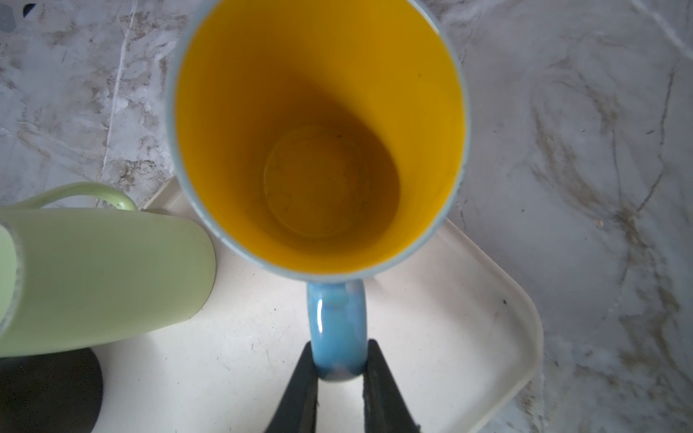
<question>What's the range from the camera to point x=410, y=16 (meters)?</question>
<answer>0.07 meters.</answer>
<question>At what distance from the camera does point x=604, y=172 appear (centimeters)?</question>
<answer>16 centimeters.</answer>
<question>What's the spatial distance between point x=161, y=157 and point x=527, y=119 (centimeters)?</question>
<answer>32 centimeters.</answer>
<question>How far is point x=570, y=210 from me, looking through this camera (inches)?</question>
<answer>6 inches.</answer>
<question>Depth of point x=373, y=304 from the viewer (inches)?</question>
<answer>7 inches.</answer>
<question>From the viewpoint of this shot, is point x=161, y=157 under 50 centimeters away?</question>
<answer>Yes.</answer>
